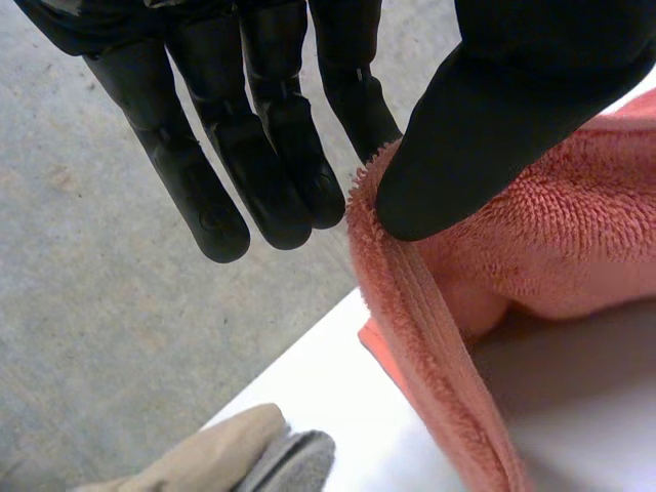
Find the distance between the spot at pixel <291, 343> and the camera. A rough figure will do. 0.65 meters.
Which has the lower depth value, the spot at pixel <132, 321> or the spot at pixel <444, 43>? The spot at pixel <132, 321>.
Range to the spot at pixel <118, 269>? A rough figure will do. 0.59 meters.
